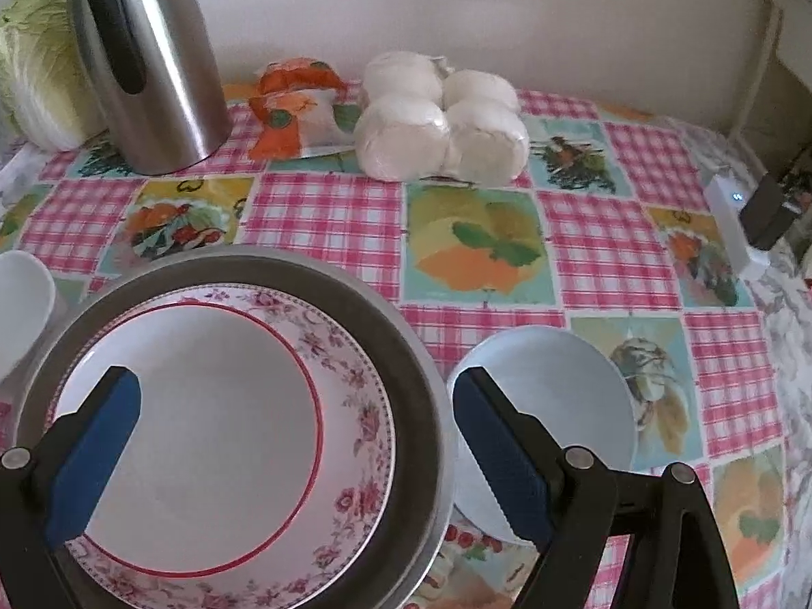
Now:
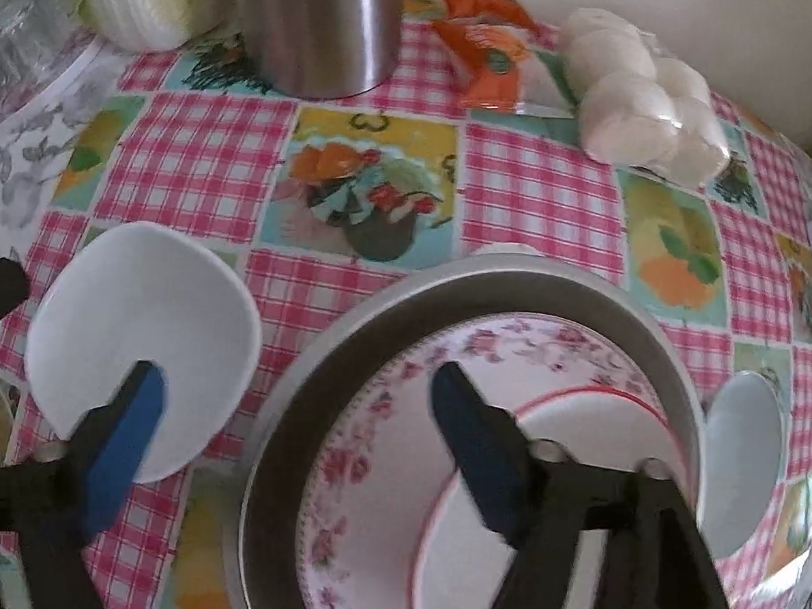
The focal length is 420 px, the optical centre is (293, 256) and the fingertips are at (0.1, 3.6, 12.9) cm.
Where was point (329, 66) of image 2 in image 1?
[168, 150]
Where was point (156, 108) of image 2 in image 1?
[58, 191]
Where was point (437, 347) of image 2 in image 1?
[152, 310]
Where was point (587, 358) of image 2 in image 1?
[287, 318]
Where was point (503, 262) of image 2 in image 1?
[212, 251]
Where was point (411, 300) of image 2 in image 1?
[139, 279]
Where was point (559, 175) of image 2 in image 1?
[339, 198]
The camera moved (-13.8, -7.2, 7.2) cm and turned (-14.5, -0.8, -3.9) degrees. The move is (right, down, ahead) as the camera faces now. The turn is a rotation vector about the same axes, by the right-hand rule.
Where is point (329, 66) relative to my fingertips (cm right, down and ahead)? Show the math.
Match in image 1: (168, 150)
Lens distortion: too large to triangulate
Depth ≈ 27.3 cm
Right of the camera ≈ 2.5 cm
Down from the camera ≈ -13.4 cm
Offset = (right, down, depth) - fingertips = (2.5, -13.4, 27.3) - (0.1, 3.6, 12.9) = (2.4, -17.0, 14.4) cm
Between the fingers? no
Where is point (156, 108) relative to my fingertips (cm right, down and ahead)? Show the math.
Match in image 1: (58, 191)
Lens distortion: too large to triangulate
Depth ≈ 31.2 cm
Right of the camera ≈ -11.1 cm
Down from the camera ≈ -11.9 cm
Offset = (right, down, depth) - fingertips = (-11.1, -11.9, 31.2) - (0.1, 3.6, 12.9) = (-11.2, -15.5, 18.3) cm
Between the fingers? no
